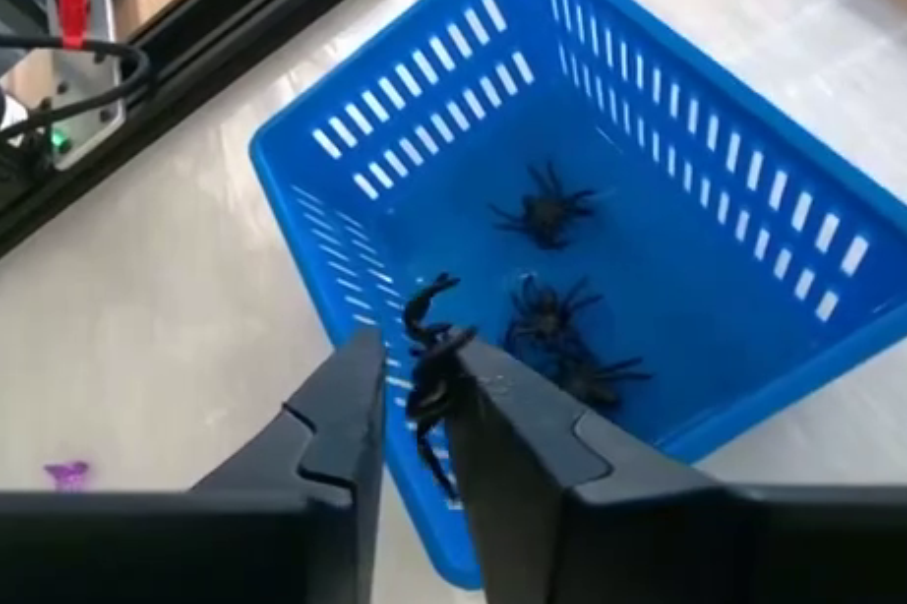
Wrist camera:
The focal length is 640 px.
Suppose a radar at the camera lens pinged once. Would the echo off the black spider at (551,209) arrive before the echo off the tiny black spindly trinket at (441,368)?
no
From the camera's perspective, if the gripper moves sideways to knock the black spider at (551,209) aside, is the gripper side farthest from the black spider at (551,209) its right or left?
left
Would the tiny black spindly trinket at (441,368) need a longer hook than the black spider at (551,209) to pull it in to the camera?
no
